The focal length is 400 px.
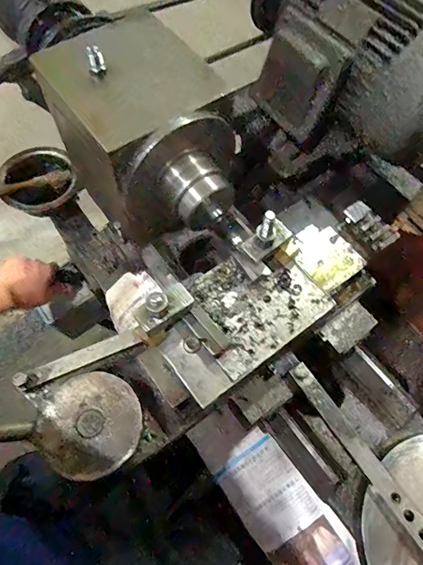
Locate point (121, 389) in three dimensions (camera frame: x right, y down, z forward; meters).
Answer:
(-0.090, 0.108, 0.401)

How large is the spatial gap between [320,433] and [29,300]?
454 millimetres

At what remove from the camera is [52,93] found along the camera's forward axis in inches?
19.27

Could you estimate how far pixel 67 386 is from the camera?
0.406 metres

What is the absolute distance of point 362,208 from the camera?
0.495 metres

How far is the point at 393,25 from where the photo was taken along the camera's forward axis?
20.54 inches

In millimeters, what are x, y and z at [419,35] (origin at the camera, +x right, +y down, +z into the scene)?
(264, -313, 508)

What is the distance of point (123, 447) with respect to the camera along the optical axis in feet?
1.239

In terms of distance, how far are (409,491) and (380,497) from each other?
28 millimetres

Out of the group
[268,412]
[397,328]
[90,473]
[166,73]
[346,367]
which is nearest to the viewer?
[90,473]

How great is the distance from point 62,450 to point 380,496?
31.0 centimetres

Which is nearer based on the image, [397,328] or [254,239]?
[254,239]

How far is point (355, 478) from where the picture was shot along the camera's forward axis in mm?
422

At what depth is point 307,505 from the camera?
0.472m

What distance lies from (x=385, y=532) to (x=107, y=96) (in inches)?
22.91

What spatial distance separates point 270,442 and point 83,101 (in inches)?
19.41

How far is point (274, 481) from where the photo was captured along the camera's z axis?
490 millimetres

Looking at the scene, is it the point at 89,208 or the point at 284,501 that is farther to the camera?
the point at 89,208

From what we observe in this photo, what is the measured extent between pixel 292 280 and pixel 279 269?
0.018 meters

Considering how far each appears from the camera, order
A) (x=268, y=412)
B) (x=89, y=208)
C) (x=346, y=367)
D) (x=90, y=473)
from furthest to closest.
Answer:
(x=89, y=208), (x=346, y=367), (x=268, y=412), (x=90, y=473)

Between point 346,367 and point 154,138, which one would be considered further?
point 346,367

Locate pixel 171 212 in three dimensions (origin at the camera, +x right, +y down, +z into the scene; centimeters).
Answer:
(-4.5, -7.8, 44.9)

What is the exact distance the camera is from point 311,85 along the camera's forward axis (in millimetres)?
553
